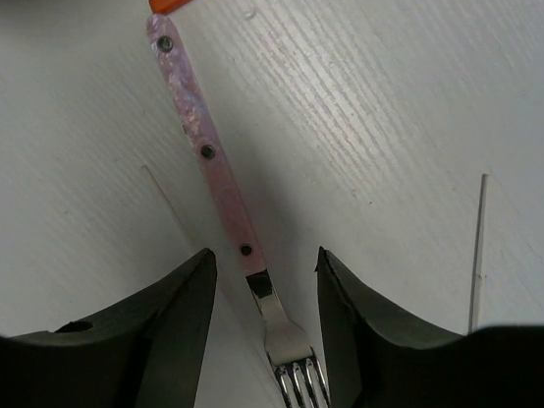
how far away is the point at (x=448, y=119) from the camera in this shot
17.4 cm
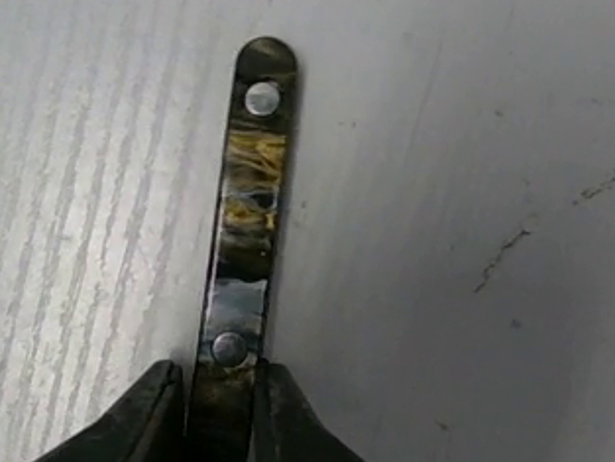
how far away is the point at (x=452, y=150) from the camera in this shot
14.9 cm
